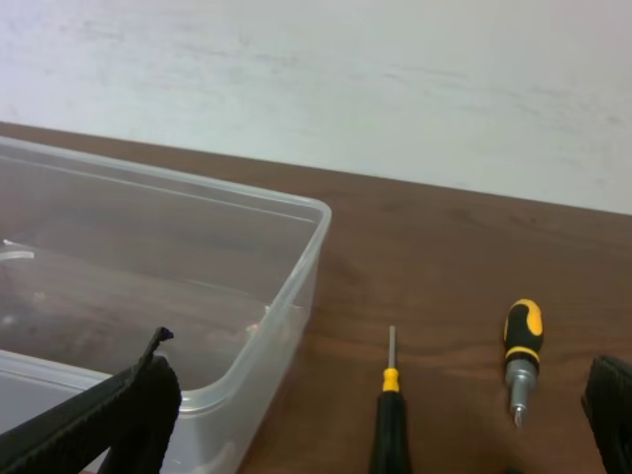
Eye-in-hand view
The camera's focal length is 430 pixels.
Prompt: Imagine looking back at the camera from the far side of the scene. Would the thin black-and-yellow screwdriver seen at (386, 447) be on your right or left compared to the stubby yellow screwdriver seen at (523, 323)?
Response: right

Prompt: In standard image coordinates, where y grows downward, which of the stubby yellow screwdriver seen at (523, 323) or the thin black-and-yellow screwdriver seen at (386, 447) has the smaller y value?
Response: the stubby yellow screwdriver

Prompt: Between the thin black-and-yellow screwdriver seen at (386, 447) and the stubby yellow screwdriver seen at (523, 323), which has the larger pixel column number, counting from the image's left edge: the thin black-and-yellow screwdriver seen at (386, 447) or the stubby yellow screwdriver seen at (523, 323)?
Response: the stubby yellow screwdriver

Prompt: To tow the container seen at (116, 248) toward the nearer side edge of the picture, do you pull it left?
Response: yes

